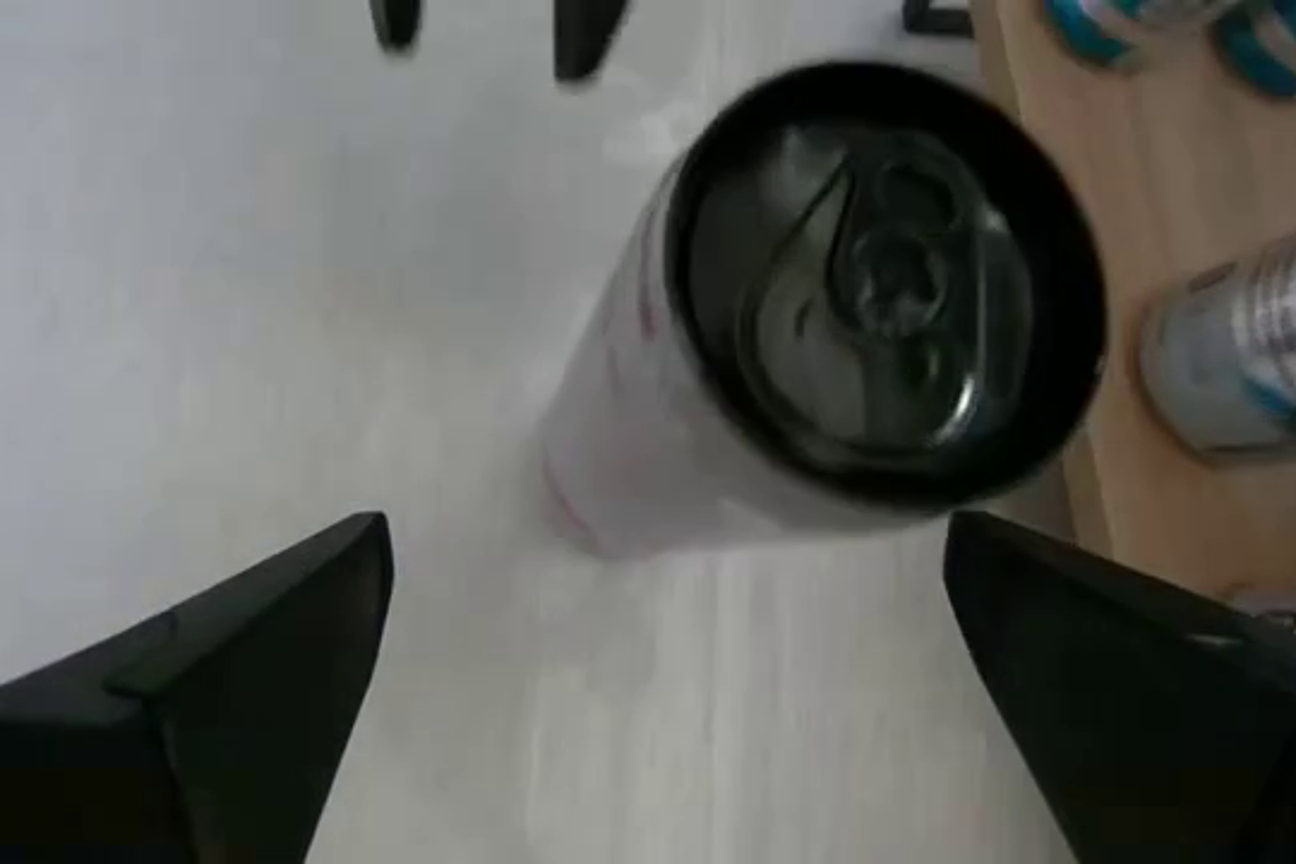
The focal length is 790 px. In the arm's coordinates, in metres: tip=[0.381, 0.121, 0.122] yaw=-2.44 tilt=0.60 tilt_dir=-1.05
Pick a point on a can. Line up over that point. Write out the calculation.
Can: pixel (1292, 44)
Where the gripper would land: (581, 593)
Error right in the image ≈ 0.207 m
Error up in the image ≈ 0.160 m
Image right, in the arm's axes = (cos(yaw), sin(yaw)) = (cos(-2.44), sin(-2.44)) = (-0.764, -0.645)
Image up, in the arm's axes = (-sin(yaw), cos(yaw)) = (0.645, -0.764)
Move = error right · image right + error up · image up = 0.207 · (-0.764, -0.645) + 0.160 · (0.645, -0.764) = (-0.055, -0.256) m
Target = tip + move = (0.381, 0.121) + (-0.055, -0.256) = (0.326, -0.135) m
Length of the move = √((-0.055)² + (-0.256)²) = 0.262 m
Lined up before moving (within 0.02 m)? 0.262 ≥ 0.02, so no
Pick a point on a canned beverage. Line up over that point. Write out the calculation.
Canned beverage: pixel (1256, 344)
Where the gripper would land: (581, 593)
Error right in the image ≈ 0.164 m
Error up in the image ≈ 0.061 m
Image right, in the arm's axes = (cos(yaw), sin(yaw)) = (cos(-2.44), sin(-2.44)) = (-0.764, -0.645)
Image up, in the arm's axes = (-sin(yaw), cos(yaw)) = (0.645, -0.764)
Move = error right · image right + error up · image up = 0.164 · (-0.764, -0.645) + 0.061 · (0.645, -0.764) = (-0.086, -0.152) m
Target = tip + move = (0.381, 0.121) + (-0.086, -0.152) = (0.295, -0.031) m
Length of the move = √((-0.086)² + (-0.152)²) = 0.175 m
Lined up before moving (within 0.02 m)? 0.175 ≥ 0.02, so no
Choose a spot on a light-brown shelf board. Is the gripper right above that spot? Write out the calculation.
Light-brown shelf board: pixel (1208, 166)
Where the gripper would land: (581, 593)
Error right in the image ≈ 0.191 m
Error up in the image ≈ 0.130 m
Image right, in the arm's axes = (cos(yaw), sin(yaw)) = (cos(-2.44), sin(-2.44)) = (-0.764, -0.645)
Image up, in the arm's axes = (-sin(yaw), cos(yaw)) = (0.645, -0.764)
Move = error right · image right + error up · image up = 0.191 · (-0.764, -0.645) + 0.130 · (0.645, -0.764) = (-0.062, -0.223) m
Target = tip + move = (0.381, 0.121) + (-0.062, -0.223) = (0.319, -0.102) m
Length of the move = √((-0.062)² + (-0.223)²) = 0.231 m
Lined up (within 0.02 m)? 0.231 ≥ 0.02, so no
